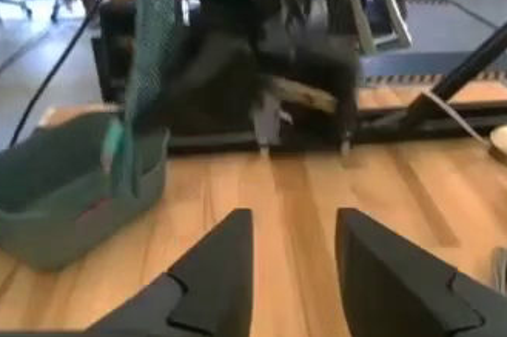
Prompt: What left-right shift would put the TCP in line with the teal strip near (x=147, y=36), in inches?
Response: It's 3in to the left.

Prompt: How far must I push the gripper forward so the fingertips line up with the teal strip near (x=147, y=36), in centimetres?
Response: 18cm or so.

